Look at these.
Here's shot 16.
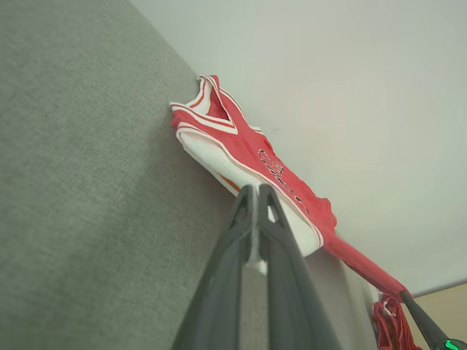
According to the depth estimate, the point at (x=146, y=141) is eight inches from the camera.
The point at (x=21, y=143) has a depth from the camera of five inches.
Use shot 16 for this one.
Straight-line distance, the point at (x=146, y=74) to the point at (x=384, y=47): nineteen inches.
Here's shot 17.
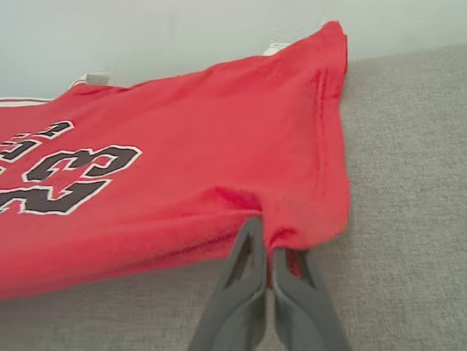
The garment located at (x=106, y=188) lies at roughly ten inches from the camera.
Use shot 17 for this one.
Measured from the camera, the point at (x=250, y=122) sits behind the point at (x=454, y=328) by five inches.
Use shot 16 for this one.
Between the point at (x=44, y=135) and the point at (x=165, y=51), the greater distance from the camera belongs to the point at (x=165, y=51).
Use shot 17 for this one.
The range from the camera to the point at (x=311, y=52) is thirteen inches.
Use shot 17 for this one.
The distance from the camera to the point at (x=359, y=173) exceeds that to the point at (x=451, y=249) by two inches.
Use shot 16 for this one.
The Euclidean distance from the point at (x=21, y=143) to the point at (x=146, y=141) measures three inches.
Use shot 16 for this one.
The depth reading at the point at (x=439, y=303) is thirty-five inches.
